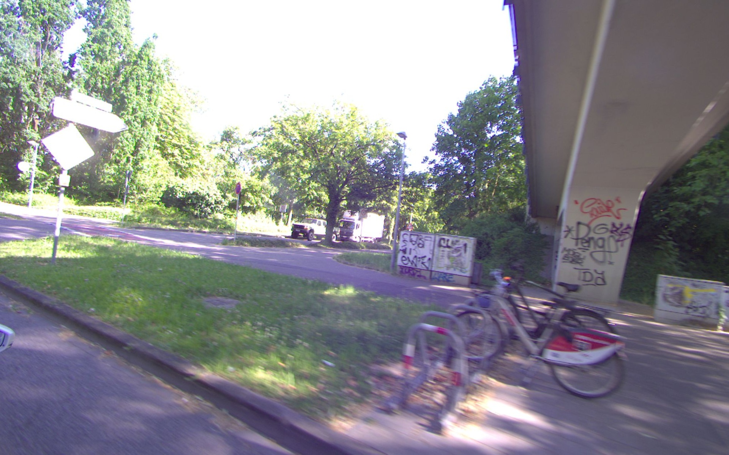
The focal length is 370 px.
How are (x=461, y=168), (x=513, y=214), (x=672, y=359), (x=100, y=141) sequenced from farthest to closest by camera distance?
(x=100, y=141), (x=461, y=168), (x=513, y=214), (x=672, y=359)

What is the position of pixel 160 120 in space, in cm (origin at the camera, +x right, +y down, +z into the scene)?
(-2033, -1113, 3697)

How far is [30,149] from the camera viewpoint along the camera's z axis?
3046 cm

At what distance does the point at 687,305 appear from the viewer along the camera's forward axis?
28.0 feet

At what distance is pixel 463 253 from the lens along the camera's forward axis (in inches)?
439

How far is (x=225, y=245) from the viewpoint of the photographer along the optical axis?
18031mm

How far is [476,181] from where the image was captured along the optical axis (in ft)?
66.2

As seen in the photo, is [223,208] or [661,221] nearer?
[661,221]

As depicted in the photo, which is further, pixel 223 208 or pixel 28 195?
pixel 223 208

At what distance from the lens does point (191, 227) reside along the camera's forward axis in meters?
30.2

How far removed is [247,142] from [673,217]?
31.3 meters

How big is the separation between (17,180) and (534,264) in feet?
122

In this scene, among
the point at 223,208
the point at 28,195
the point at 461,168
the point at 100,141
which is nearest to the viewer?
the point at 461,168

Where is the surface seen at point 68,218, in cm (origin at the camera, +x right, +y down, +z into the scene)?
(-1795, -110, 2261)

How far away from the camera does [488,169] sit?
20398mm

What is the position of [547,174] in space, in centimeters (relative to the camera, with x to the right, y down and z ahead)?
(638, -213, 1317)

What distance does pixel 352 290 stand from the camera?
7574 millimetres

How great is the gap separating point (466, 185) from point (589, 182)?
1221cm

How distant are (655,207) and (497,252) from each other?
301 inches

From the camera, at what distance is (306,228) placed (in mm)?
34516

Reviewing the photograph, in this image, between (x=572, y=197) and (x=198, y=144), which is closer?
(x=572, y=197)

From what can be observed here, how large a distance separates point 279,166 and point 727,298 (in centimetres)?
2096

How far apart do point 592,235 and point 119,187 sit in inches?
1308
